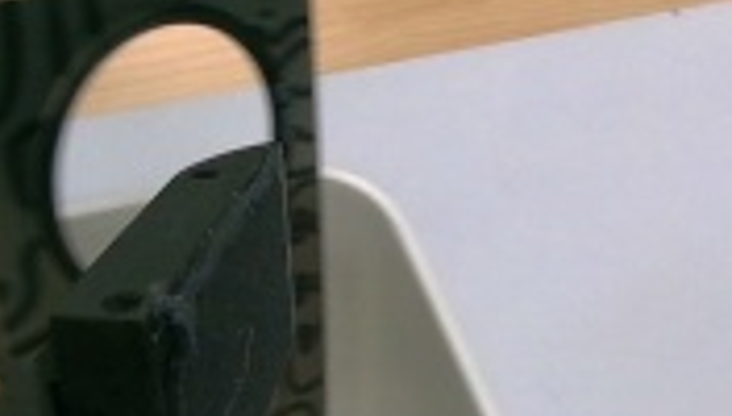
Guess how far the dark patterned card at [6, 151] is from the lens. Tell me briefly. The dark patterned card at [6, 151] appears at a camera distance of 14.0 centimeters.
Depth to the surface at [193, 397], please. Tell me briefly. In this image, the depth of the surface at [193, 397] is roughly 7.5 centimeters.
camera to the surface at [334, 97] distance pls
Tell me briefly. The distance from the camera to the surface at [334, 97] is 36.0 centimeters.
